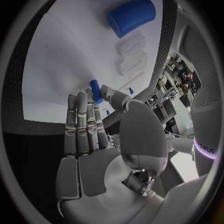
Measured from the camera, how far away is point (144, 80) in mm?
226

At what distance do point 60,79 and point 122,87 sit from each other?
17.7 cm

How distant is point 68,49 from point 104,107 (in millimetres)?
221

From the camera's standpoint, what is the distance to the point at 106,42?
7.6 centimetres

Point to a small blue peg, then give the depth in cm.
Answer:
(96, 91), 10.9 cm

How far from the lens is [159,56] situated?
0.143 metres

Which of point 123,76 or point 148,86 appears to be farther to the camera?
point 148,86

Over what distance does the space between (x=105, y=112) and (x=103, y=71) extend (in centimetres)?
21.9

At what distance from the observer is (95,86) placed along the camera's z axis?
0.364ft

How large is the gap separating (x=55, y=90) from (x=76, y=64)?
0.059 m

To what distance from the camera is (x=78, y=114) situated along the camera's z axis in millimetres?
83

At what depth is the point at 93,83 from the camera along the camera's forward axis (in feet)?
0.371

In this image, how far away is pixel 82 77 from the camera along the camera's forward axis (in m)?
0.105

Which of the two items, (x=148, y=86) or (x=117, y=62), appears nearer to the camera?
(x=117, y=62)

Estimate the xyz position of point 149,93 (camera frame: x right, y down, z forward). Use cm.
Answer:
(32.3, -11.8, 44.8)

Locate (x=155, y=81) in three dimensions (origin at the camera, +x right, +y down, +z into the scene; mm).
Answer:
(286, -150, 312)

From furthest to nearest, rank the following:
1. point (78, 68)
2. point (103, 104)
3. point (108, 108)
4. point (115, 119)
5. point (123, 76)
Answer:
1. point (115, 119)
2. point (108, 108)
3. point (103, 104)
4. point (123, 76)
5. point (78, 68)

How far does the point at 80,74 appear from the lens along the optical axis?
9.9 centimetres
